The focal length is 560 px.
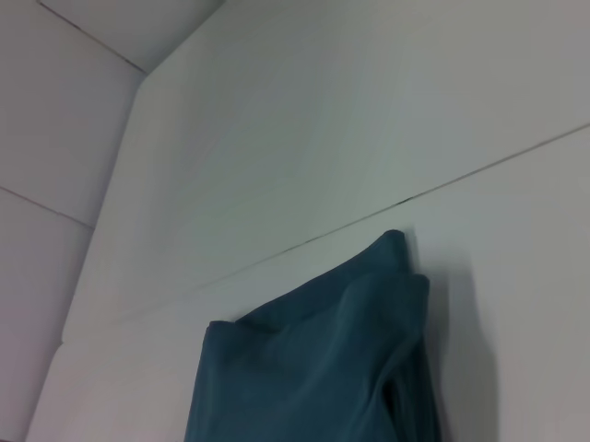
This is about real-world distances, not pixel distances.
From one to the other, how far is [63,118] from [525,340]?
986 mm

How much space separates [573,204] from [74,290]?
0.859 meters

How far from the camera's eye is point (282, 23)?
81.3 cm

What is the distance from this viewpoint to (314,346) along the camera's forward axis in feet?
1.500

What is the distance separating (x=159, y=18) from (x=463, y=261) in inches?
36.74

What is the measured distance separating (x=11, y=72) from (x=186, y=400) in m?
0.766

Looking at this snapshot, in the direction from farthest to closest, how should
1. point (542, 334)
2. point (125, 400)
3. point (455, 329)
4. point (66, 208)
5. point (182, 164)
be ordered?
point (66, 208) → point (182, 164) → point (125, 400) → point (455, 329) → point (542, 334)

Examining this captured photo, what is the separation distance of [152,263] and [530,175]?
1.790 feet

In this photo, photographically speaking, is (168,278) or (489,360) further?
(168,278)

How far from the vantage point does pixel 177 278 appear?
0.699 meters

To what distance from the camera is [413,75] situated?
0.524 m

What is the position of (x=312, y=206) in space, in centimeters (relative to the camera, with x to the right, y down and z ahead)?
(1.1, -1.6, 55.2)

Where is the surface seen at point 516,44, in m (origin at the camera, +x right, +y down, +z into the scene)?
(0.170, -0.141, 0.443)

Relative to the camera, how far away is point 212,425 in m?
0.485

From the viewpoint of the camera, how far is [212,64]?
3.135 ft

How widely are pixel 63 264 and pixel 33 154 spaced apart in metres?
0.210

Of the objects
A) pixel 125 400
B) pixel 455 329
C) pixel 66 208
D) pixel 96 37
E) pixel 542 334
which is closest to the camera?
pixel 542 334

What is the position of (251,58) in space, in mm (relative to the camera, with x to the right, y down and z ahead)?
(-74, -248, 841)

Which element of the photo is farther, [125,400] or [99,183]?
[99,183]

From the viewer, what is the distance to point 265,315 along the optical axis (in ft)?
1.734

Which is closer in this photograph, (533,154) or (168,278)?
(533,154)

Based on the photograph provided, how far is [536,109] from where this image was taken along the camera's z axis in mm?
400

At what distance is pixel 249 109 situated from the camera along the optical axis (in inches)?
30.19
